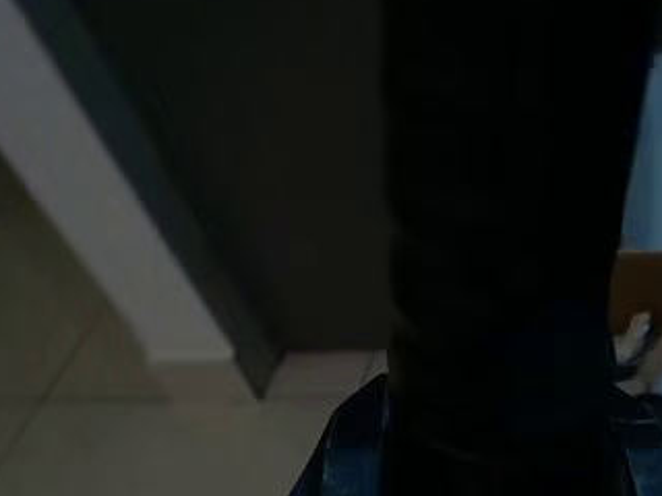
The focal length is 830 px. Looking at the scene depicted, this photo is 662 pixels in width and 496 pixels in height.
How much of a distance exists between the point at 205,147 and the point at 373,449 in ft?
2.965

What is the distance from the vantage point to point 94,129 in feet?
2.969

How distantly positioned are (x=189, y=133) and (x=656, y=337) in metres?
0.560

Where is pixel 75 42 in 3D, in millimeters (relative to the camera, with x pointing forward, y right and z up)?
(891, -258, 209)

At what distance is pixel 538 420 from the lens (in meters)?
0.077

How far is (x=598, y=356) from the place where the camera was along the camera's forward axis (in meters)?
0.078

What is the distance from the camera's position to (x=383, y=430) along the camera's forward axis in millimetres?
82

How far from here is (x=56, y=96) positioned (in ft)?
2.918

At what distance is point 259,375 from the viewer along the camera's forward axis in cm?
112.5

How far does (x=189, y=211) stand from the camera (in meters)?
1.023

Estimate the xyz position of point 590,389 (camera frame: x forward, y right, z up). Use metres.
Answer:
(0.078, 0.025, -0.014)

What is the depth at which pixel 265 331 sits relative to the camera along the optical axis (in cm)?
114.4

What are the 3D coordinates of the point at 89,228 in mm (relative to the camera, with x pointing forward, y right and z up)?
(1001, -277, 21)

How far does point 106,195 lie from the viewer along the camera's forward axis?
958 mm
